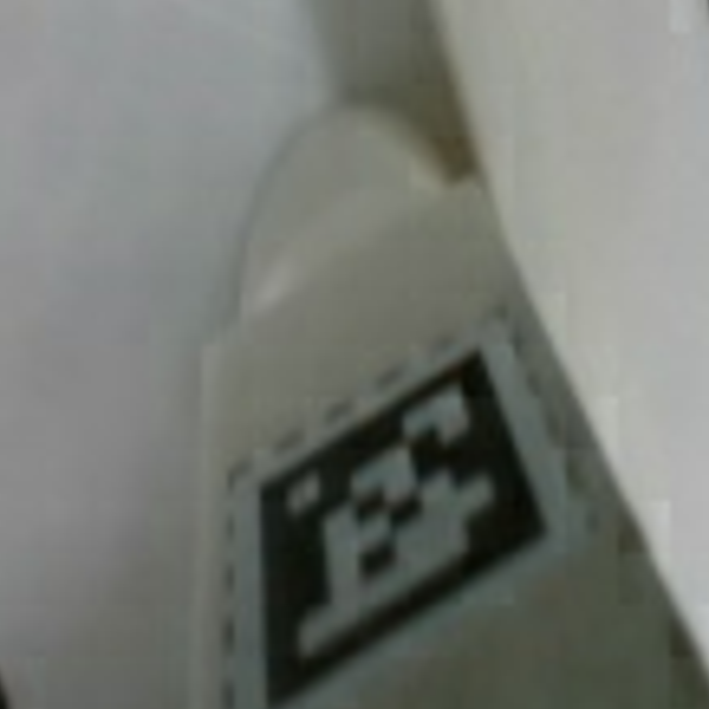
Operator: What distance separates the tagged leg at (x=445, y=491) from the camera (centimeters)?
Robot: Its depth is about 8.1 centimeters.
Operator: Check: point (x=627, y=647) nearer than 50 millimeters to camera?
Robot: Nope
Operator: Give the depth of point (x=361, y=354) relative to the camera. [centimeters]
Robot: 10.0 centimeters or so.
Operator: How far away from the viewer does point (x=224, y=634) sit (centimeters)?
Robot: Point (x=224, y=634) sits about 8.2 centimeters away.
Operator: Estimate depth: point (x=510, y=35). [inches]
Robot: It's about 4.5 inches away.
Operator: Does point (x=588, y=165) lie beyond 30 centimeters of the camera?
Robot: Nope
